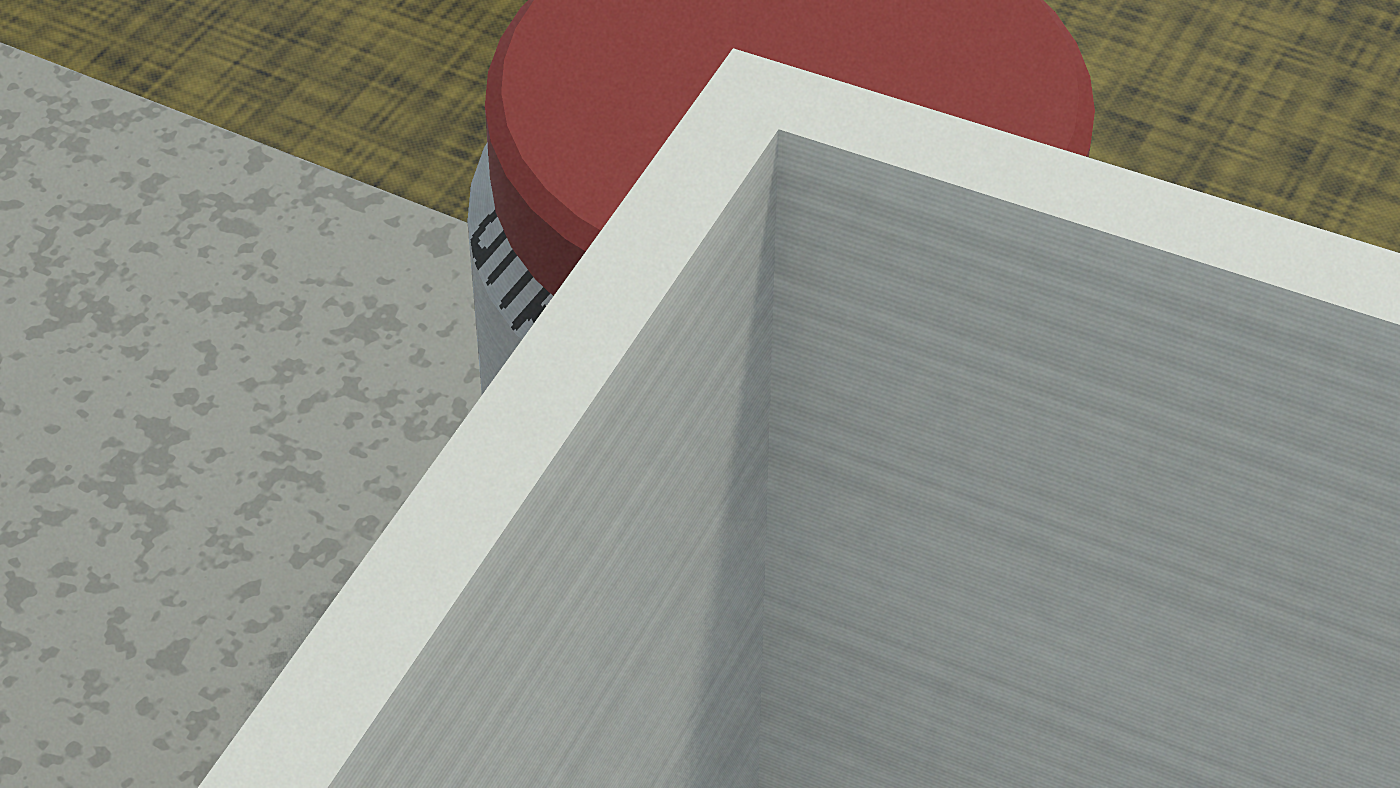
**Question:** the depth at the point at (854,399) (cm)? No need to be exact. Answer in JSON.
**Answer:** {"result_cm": 24}

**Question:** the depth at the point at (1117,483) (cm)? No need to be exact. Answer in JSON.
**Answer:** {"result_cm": 23}

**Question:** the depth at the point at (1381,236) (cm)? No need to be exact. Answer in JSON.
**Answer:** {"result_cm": 135}

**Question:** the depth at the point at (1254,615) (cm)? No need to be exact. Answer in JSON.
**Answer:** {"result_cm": 24}

